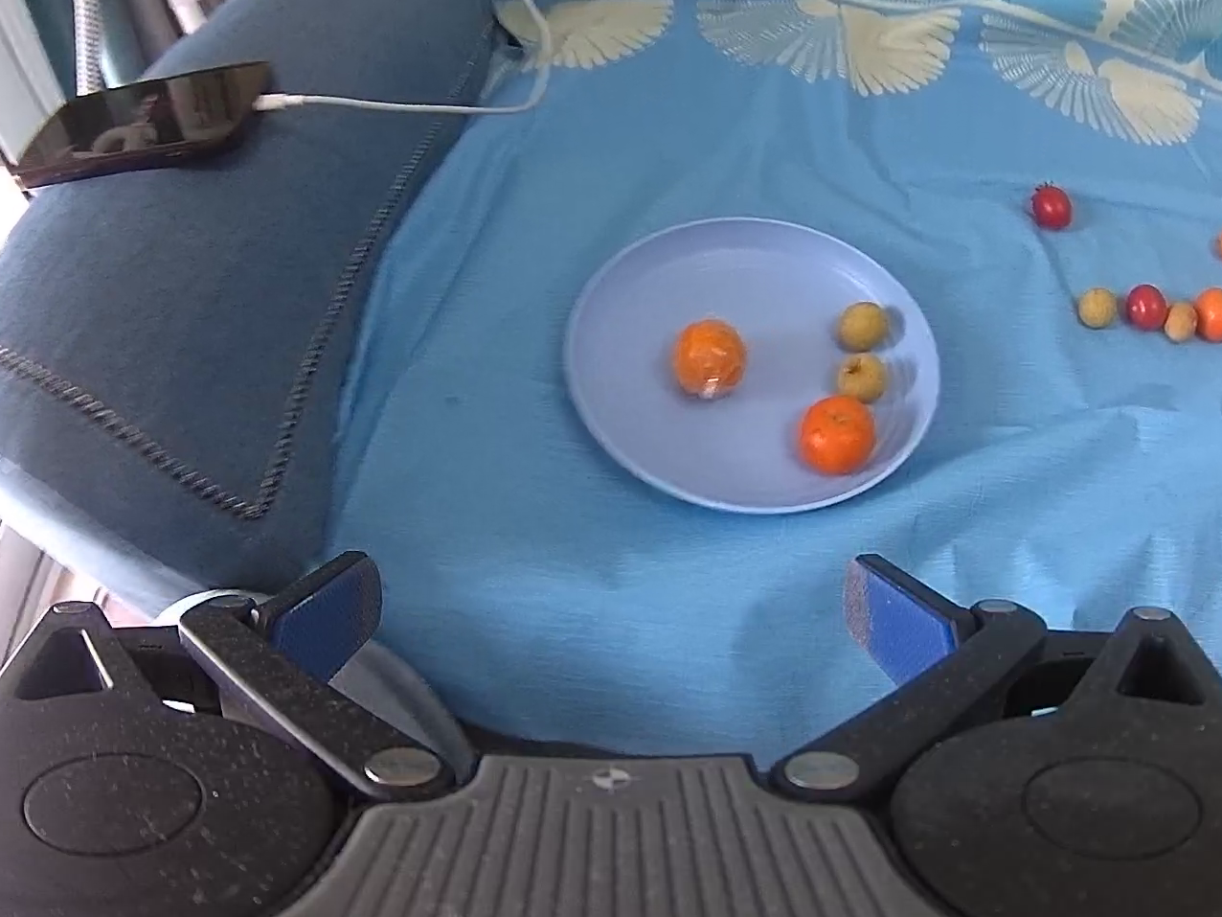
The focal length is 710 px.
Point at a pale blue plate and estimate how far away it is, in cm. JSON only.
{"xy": [782, 281], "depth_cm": 40.8}
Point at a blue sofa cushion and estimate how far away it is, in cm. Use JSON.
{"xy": [145, 363], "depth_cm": 25.3}
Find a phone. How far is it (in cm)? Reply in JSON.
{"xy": [145, 125], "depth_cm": 29.5}
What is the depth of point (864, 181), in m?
0.471
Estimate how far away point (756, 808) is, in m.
0.053
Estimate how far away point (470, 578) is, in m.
0.319
